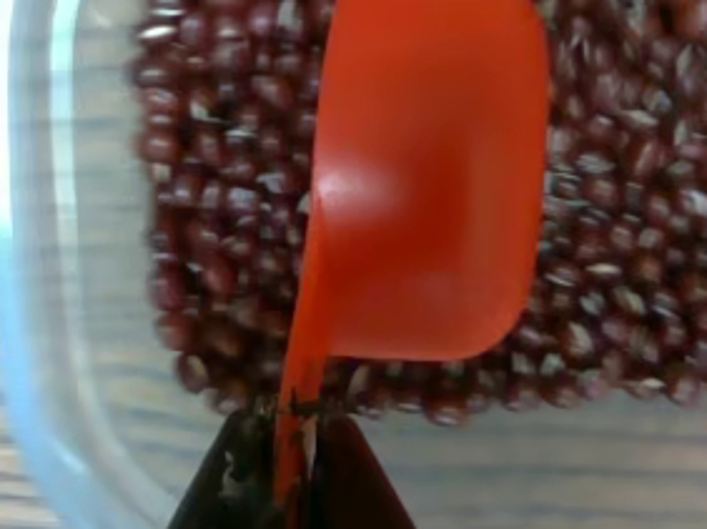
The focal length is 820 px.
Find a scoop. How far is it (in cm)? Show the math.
Location: (432, 99)
Edges: (314, 179), (540, 209)
Span in pixels = sqrt((540 - 314)^2 + (209 - 179)^2) = 228 px
Physical span ≈ 3.1 cm
Distance from the camera = focal length * physical span / span in pixels = 820 * 3.1 / 228 = 11.1 cm
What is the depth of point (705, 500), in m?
0.18
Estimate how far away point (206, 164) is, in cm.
13.6
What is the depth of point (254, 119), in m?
0.14
